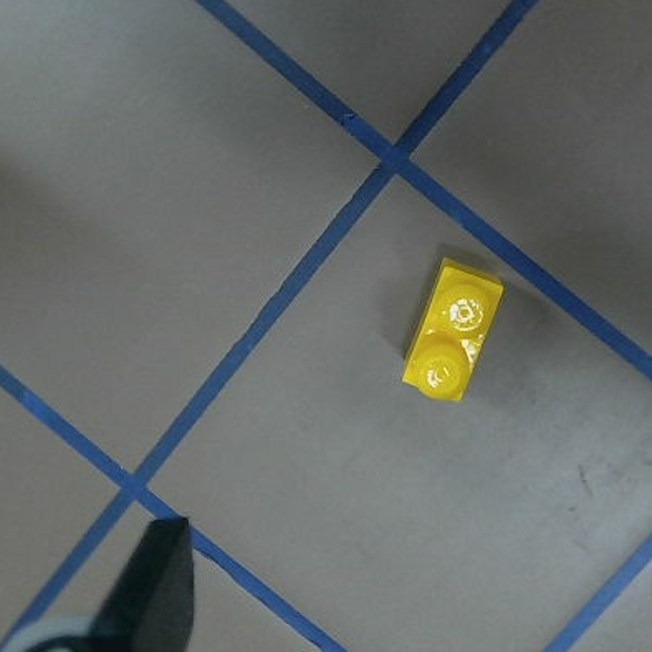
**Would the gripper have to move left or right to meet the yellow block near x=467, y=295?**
right

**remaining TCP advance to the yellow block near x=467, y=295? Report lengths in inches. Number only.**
8.1

